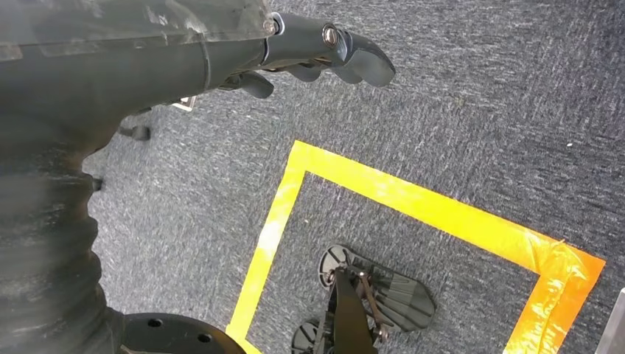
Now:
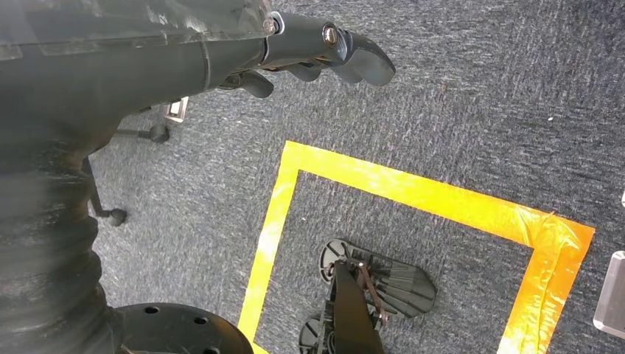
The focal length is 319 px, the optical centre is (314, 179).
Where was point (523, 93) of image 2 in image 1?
[544, 115]
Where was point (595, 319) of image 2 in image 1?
[598, 352]
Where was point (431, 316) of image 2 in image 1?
[428, 331]
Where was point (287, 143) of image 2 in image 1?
[296, 143]
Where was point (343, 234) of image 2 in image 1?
[345, 240]
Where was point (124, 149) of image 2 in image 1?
[129, 133]
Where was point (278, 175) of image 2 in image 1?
[284, 174]
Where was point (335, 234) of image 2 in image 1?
[337, 239]
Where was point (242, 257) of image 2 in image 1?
[241, 253]
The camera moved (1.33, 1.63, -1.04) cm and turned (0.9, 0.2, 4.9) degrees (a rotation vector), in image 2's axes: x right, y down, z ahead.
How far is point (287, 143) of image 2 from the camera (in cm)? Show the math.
In image 1: (296, 143)
Lens distortion: small
Without the rotation = (296, 143) rotated by (-0.9, -0.2, -4.9) degrees = (292, 150)
Parallax in y = 150 − 143 = 7 px, too small to triangulate
Depth by eye ≈ 77.8 cm
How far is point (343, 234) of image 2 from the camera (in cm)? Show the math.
In image 1: (345, 240)
Lens distortion: small
Without the rotation = (345, 240) rotated by (-0.9, -0.2, -4.9) degrees = (349, 242)
Parallax in y = 242 − 234 = 8 px, too small to triangulate
Depth by eye ≈ 67.9 cm
